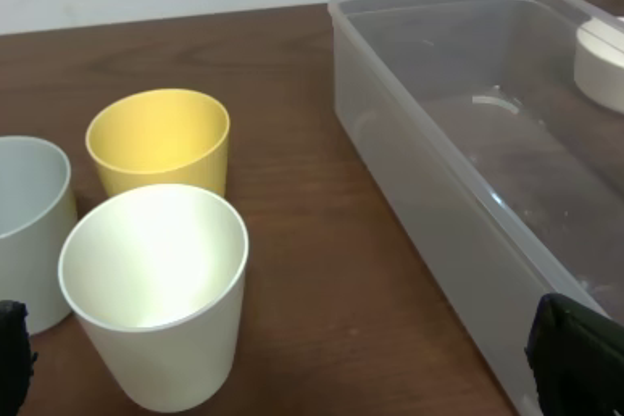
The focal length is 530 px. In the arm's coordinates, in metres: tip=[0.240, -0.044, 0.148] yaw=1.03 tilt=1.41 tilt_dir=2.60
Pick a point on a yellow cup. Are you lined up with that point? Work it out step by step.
Yellow cup: pixel (160, 131)
Spot straight below the gripper: below the picture
Error right in the picture ≈ -0.065 m
Error up in the picture ≈ 0.201 m
Picture right, in the arm's axes = (cos(yaw), sin(yaw)) = (cos(1.03), sin(1.03)) = (0.515, 0.857)
Picture up, in the arm's axes = (-sin(yaw), cos(yaw)) = (-0.857, 0.515)
Move = error right * picture right + error up * picture up = -0.065 * (0.515, 0.857) + 0.201 * (-0.857, 0.515) = (-0.206, 0.048) m
Target = tip + move = (0.240, -0.044) + (-0.206, 0.048) = (0.034, 0.004) m
Distance to move = sqrt((-0.206)^2 + 0.048^2) = 0.212 m
Lined up (within 0.02 m)? 0.212 >= 0.02, so no
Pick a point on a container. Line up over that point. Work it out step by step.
Container: pixel (558, 195)
Spot straight below the gripper: below the picture
Error right in the picture ≈ 0.199 m
Error up in the picture ≈ 0.211 m
Picture right, in the arm's axes = (cos(yaw), sin(yaw)) = (cos(1.03), sin(1.03)) = (0.515, 0.857)
Picture up, in the arm's axes = (-sin(yaw), cos(yaw)) = (-0.857, 0.515)
Move = error right * picture right + error up * picture up = 0.199 * (0.515, 0.857) + 0.211 * (-0.857, 0.515) = (-0.078, 0.279) m
Target = tip + move = (0.240, -0.044) + (-0.078, 0.279) = (0.162, 0.235) m
Distance to move = sqrt((-0.078)^2 + 0.279^2) = 0.290 m
Lined up before the move (within 0.02 m)? 0.290 >= 0.02, so no
